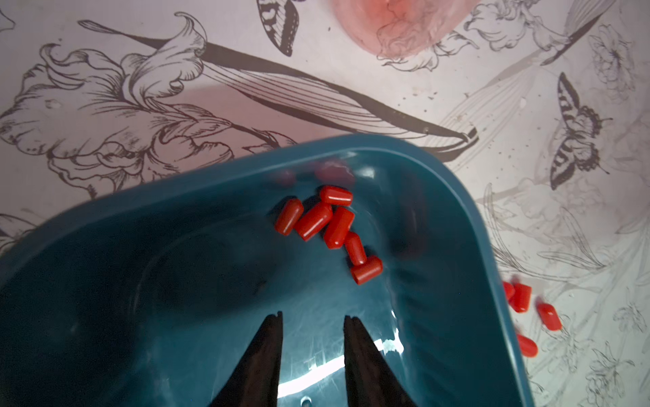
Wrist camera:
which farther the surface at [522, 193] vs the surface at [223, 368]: the surface at [522, 193]
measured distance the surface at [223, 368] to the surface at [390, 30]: 214 mm
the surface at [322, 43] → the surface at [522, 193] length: 176 mm
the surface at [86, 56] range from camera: 114 mm
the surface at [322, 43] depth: 141 mm
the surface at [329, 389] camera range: 131 mm
